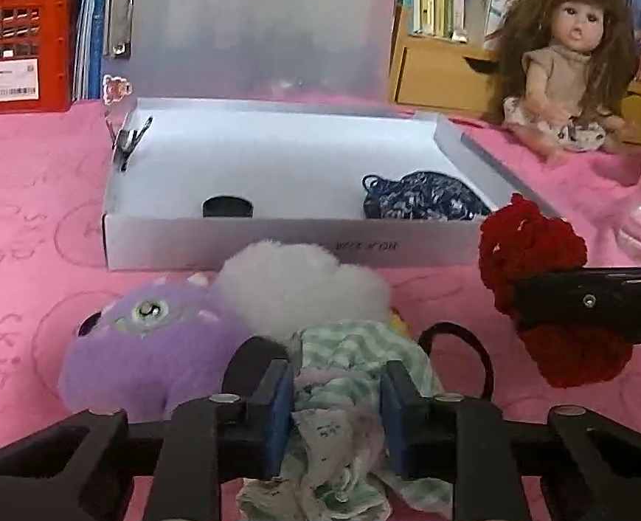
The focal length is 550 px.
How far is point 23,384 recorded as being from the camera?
215 millimetres

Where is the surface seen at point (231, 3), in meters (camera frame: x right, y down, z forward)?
(-0.095, -0.269, 0.529)

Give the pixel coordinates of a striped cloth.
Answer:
(342, 366)

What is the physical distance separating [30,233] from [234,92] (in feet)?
1.042

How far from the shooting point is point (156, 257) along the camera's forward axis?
0.296 meters

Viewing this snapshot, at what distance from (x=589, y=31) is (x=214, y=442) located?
647mm

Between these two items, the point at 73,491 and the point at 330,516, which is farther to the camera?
the point at 330,516

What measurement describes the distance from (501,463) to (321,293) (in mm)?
167

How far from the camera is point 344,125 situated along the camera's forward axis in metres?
0.512

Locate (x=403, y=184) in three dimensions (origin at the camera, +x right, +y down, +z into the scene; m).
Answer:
(0.057, -0.052, 0.372)

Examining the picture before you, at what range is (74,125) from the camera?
48.2cm

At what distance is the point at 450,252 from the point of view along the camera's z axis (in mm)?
340

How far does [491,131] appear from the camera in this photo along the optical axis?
2.046ft

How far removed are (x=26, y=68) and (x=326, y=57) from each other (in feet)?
1.078

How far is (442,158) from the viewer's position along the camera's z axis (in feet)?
1.686

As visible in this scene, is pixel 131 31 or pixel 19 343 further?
pixel 131 31

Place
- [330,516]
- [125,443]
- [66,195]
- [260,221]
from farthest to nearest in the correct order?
[66,195] > [260,221] > [330,516] > [125,443]

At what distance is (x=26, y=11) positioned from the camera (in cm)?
45.8
